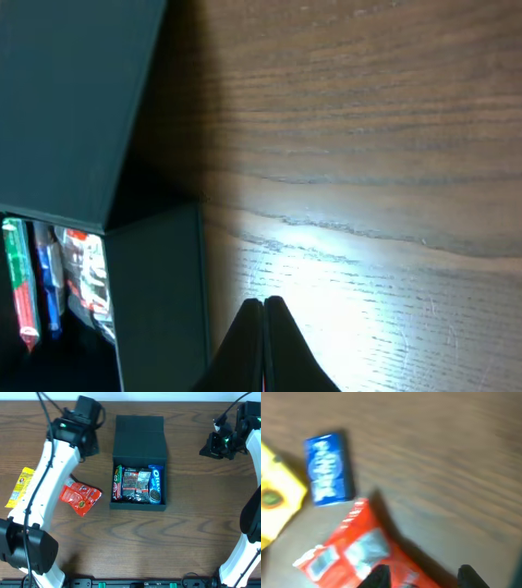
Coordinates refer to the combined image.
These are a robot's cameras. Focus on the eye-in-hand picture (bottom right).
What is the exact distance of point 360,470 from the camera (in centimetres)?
30.7

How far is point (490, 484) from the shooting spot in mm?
277

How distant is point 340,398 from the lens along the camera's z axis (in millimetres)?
313

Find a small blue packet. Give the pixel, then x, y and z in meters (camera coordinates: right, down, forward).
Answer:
[329, 466], at (-0.068, -0.026, 0.293)

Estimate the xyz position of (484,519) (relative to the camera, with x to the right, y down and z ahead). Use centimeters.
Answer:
(10.5, 3.3, 27.8)

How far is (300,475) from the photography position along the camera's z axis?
1.056 feet

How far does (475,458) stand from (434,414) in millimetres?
69

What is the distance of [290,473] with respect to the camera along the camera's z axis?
31.0cm

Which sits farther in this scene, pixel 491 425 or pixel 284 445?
pixel 284 445

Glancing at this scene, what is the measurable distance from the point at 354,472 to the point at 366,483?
19mm

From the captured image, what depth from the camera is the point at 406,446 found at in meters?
0.297

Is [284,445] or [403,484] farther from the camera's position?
[284,445]

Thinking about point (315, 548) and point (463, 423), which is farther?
point (315, 548)

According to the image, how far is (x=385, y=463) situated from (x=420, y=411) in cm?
7.2

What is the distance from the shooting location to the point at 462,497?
283mm

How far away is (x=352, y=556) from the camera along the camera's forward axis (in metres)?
0.265

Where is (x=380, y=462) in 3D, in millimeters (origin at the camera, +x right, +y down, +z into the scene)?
(-12, -33, 303)

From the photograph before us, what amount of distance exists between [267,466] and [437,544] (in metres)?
0.217
